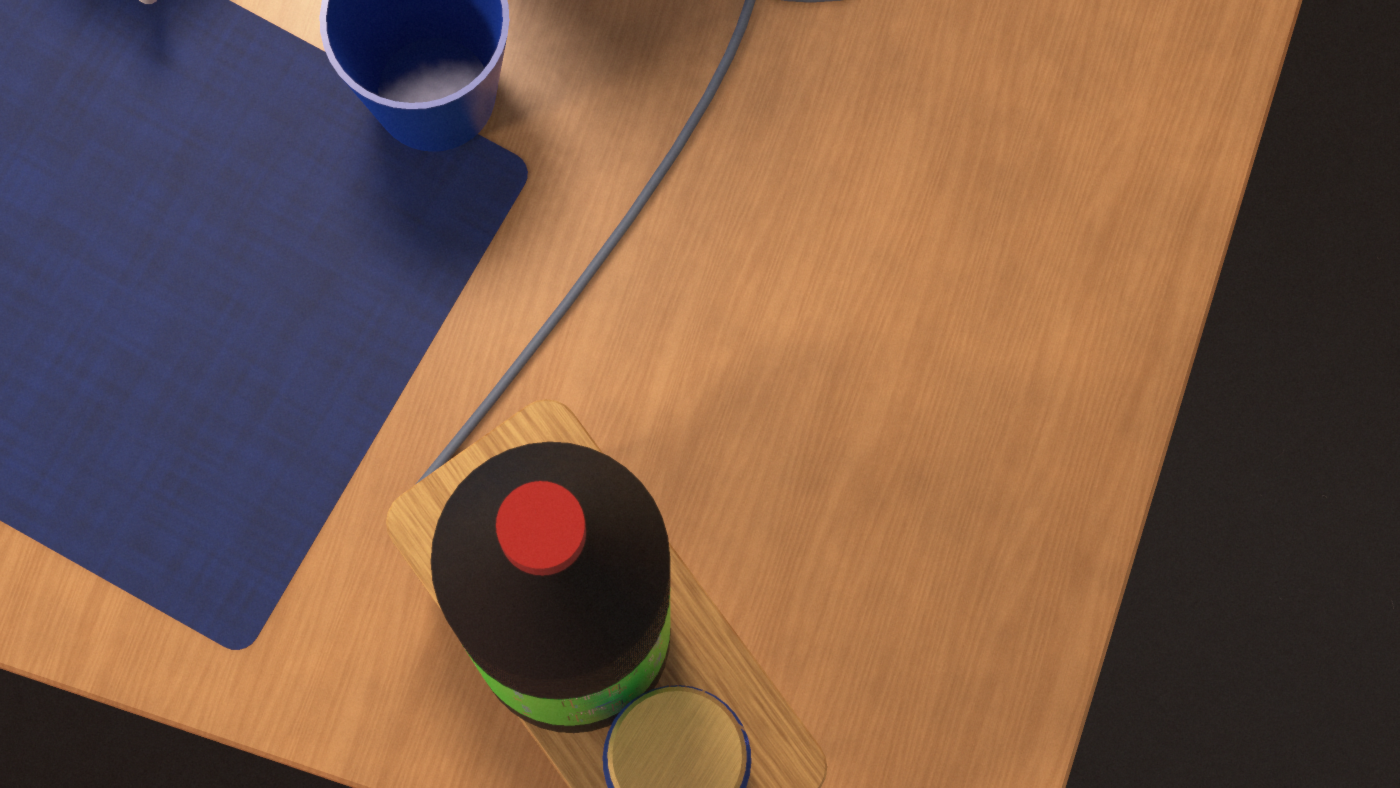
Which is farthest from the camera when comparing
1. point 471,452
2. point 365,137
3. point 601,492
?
point 365,137

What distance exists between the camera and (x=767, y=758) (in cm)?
120.7

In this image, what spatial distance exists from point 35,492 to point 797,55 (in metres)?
0.437

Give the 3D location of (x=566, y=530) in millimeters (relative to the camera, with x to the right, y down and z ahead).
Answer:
(-45, 46, 913)

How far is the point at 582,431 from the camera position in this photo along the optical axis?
1237 millimetres

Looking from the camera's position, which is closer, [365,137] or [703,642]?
[703,642]

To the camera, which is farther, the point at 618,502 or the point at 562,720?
the point at 562,720

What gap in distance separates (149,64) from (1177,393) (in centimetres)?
54.2

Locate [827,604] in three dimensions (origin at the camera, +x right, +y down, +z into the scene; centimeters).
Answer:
(6.2, 10.2, 131.2)

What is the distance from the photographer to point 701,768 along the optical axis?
1.107m

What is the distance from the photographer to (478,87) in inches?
49.46

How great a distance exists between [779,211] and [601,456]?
0.383 m

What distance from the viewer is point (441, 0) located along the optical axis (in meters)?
1.325

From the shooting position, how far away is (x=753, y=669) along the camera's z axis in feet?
3.988

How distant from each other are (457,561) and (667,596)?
0.309ft

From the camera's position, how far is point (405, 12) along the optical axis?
1.333 meters

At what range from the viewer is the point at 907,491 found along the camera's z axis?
1324mm

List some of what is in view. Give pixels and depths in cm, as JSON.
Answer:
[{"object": "cup", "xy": [420, 63], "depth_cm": 136.2}]
